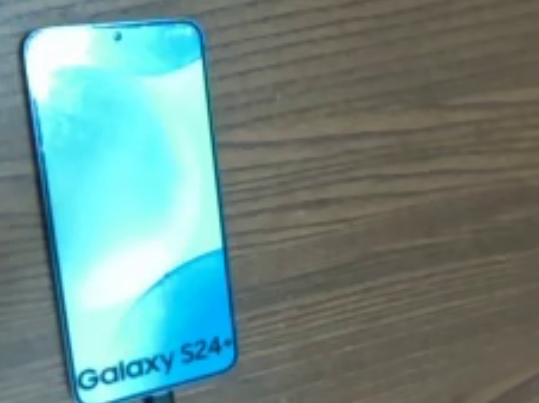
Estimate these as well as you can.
### Does the phone appear somewhere other than left of the photo's centre?
no

### When the phone is dragged toward the photo's centre, which side of it leads, left or right?
right

